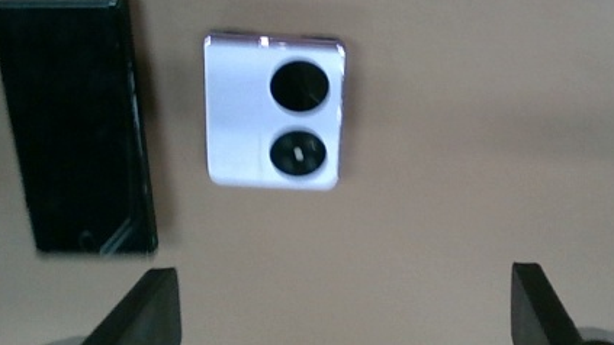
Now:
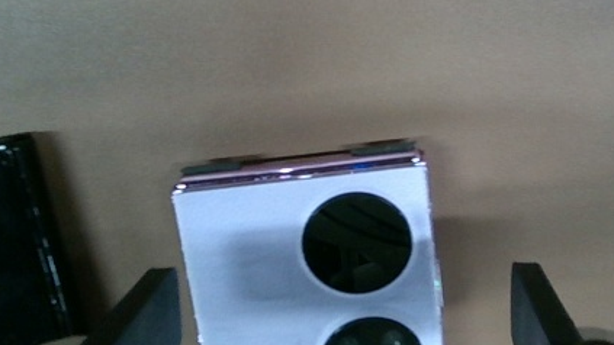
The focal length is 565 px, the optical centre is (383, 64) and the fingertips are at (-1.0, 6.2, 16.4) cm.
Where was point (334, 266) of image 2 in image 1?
[284, 95]
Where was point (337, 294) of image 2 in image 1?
[283, 112]
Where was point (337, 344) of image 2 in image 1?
[280, 140]
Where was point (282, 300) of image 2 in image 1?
[254, 110]
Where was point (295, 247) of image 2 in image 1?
[265, 82]
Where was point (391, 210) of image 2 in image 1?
[320, 72]
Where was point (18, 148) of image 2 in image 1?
[121, 4]
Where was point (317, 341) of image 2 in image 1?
[269, 135]
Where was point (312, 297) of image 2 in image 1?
[270, 111]
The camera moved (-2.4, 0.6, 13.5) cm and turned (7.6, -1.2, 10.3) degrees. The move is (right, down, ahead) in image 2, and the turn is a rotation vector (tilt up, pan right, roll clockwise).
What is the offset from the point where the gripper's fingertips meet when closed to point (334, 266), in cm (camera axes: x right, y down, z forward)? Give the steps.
In image 1: (284, 95)
Lens distortion: small
Without the rotation = (284, 95) rotated by (-7.6, 1.2, -10.3) degrees = (308, 187)
Disparity in y = 187 - 266 = -79 px
Pixels from centre = 187 - 64 = 123 px
Depth = (focal length * move down - pixels from centre * move ahead) / disparity = (565 * 0.6 - 123 * 13.5) / (-79) = (339 - 1660.5) / (-79) = -1321.5 / (-79) = 16.7 cm
Right of the camera = (x - centre x) * depth / focal length = (334 - 383) * 16.7 / 565 = -1.4 cm
Down from the camera = (y - centre y) * depth / focal length = (266 - 64) * 16.7 / 565 = 6.0 cm
From the fingertips = (right, down, depth) - fingertips = (-1.4, 6.0, 16.7) - (-1.0, 6.2, 16.4) = (-0.4, -0.2, 0.3) cm
If I closed now, would that point be between the fingertips? yes
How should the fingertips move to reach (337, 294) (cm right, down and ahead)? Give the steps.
In image 1: (283, 112)
Lens distortion: small
Without the rotation = (283, 112) rotated by (-7.6, 1.2, -10.3) degrees = (310, 205)
Disparity in y = 205 - 294 = -89 px
Pixels from centre = 205 - 64 = 141 px
Depth = (focal length * move down - pixels from centre * move ahead) / disparity = (565 * 0.6 - 141 * 13.5) / (-89) = (339 - 1903.5) / (-89) = -1564.5 / (-89) = 17.6 cm
Right of the camera = (x - centre x) * depth / focal length = (337 - 383) * 17.6 / 565 = -1.4 cm
Down from the camera = (y - centre y) * depth / focal length = (294 - 64) * 17.6 / 565 = 7.2 cm
From the fingertips = (right, down, depth) - fingertips = (-1.4, 7.2, 17.6) - (-1.0, 6.2, 16.4) = (-0.4, 1.0, 1.2) cm
If I closed now, would that point be between the fingertips? maybe
